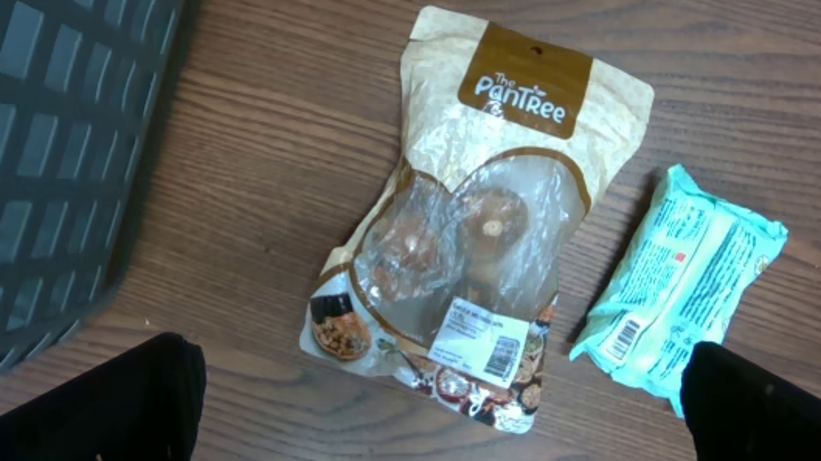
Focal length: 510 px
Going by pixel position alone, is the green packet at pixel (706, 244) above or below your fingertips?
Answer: above
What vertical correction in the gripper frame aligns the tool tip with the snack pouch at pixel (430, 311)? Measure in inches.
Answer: 4.4 in down
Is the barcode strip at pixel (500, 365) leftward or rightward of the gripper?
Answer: right
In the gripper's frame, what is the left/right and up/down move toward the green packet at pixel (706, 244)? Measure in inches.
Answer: 6.0 in to the right, 3.2 in down
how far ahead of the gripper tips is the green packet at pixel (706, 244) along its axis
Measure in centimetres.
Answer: around 16.9 cm
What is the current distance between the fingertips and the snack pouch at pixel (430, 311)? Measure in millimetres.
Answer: around 187 mm
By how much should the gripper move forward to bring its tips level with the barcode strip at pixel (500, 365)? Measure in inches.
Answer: around 5.3 in
